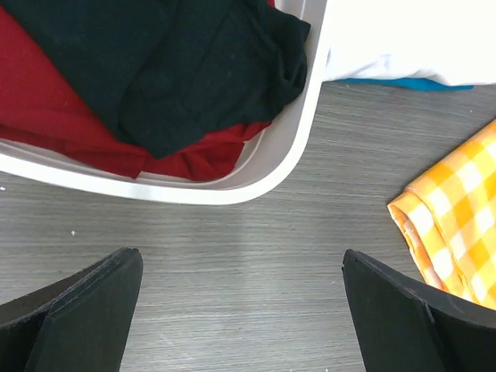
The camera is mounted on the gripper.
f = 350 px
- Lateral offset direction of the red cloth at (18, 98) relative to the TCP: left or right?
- Left!
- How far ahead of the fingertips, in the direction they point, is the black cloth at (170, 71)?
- I'd say 14.8 cm.
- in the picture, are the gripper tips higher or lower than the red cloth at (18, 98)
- The gripper tips are lower in the picture.
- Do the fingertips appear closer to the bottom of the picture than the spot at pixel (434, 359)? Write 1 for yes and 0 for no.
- 0.
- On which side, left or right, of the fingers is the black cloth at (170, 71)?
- Left, I think.
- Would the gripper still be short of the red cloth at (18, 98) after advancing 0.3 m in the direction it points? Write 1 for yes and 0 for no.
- 0
